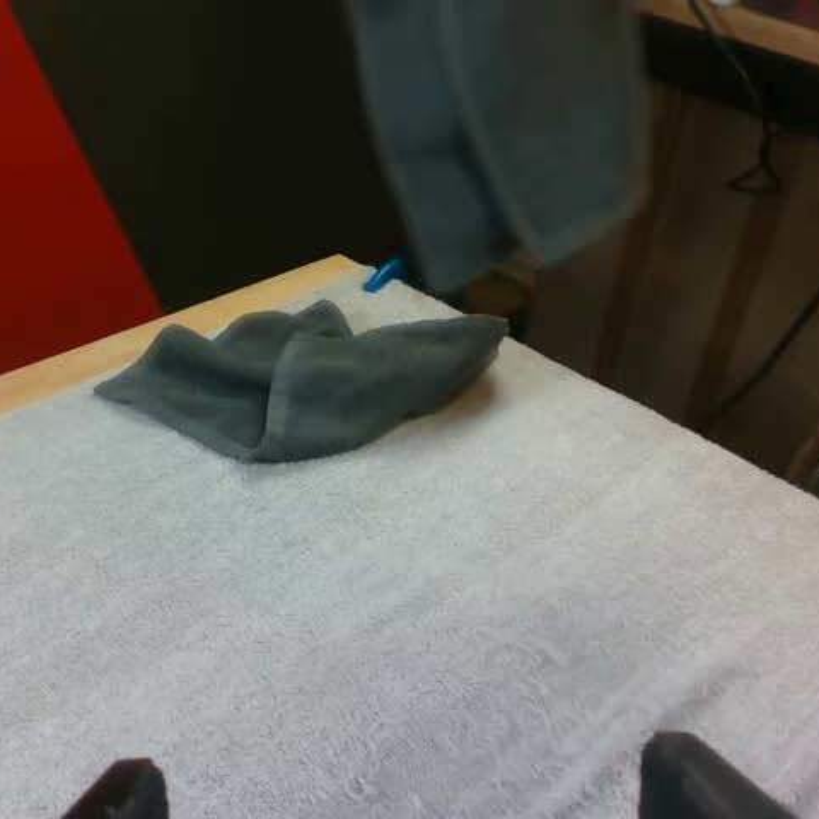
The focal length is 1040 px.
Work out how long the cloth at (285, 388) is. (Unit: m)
roughly 0.247 metres

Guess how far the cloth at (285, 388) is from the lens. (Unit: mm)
roughly 677 millimetres

